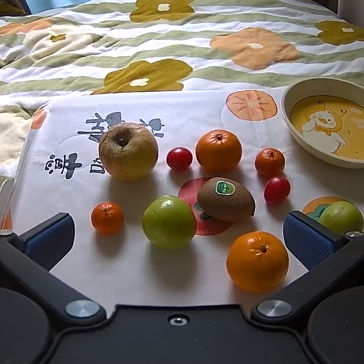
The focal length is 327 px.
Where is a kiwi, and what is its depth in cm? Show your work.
Location: (226, 199)
Endpoints: (197, 193), (255, 207)
Span in the image = sqrt((255 - 197)^2 + (207 - 193)^2) = 60 px
True span: about 6.7 cm
Depth = focal length * true span / span in the image = 327 * 6.7 / 60 = 36.5 cm
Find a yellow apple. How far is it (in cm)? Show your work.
Location: (129, 151)
Endpoints: (98, 151), (158, 151)
Span in the image = 158 - 98 = 60 px
True span: about 7.2 cm
Depth = focal length * true span / span in the image = 327 * 7.2 / 60 = 39.2 cm
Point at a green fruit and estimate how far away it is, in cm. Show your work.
Location: (169, 222)
Endpoints: (150, 203), (188, 242)
Span in the image = sqrt((188 - 150)^2 + (242 - 203)^2) = 54 px
True span: about 5.6 cm
Depth = focal length * true span / span in the image = 327 * 5.6 / 54 = 33.9 cm
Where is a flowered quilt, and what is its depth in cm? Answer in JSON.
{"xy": [141, 44], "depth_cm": 107.0}
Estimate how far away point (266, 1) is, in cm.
126.4
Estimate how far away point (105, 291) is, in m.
0.304
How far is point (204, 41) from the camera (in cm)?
105.2
